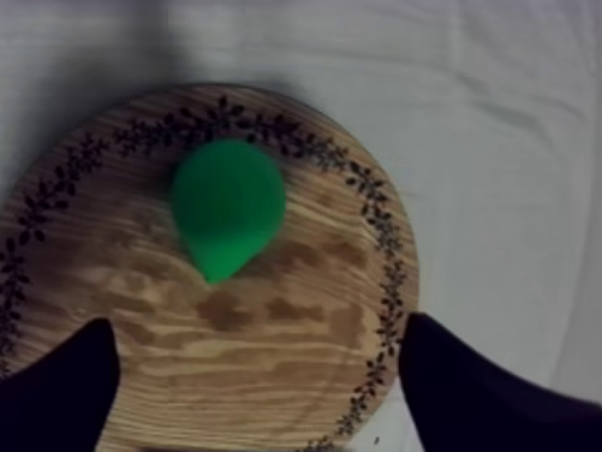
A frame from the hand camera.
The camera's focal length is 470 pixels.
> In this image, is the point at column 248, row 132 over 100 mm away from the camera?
yes
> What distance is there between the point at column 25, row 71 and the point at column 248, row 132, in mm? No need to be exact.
around 137 mm
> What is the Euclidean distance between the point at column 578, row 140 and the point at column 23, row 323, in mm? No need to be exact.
around 482 mm
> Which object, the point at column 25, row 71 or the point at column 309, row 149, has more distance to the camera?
the point at column 309, row 149
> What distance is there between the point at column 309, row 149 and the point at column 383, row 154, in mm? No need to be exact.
around 58 mm
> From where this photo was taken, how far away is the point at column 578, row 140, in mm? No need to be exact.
around 390 mm
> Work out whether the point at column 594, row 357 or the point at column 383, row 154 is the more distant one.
the point at column 594, row 357
